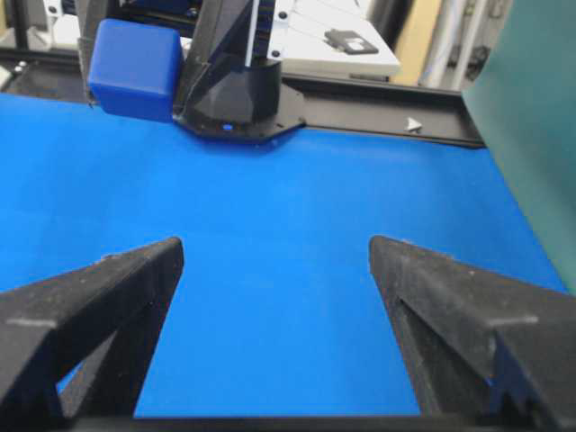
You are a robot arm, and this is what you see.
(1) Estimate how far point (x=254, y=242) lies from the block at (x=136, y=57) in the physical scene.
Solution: 32.8 cm.
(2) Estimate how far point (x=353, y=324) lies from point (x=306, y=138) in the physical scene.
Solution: 32.1 cm.
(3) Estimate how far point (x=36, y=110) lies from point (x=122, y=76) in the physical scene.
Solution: 50.8 cm.
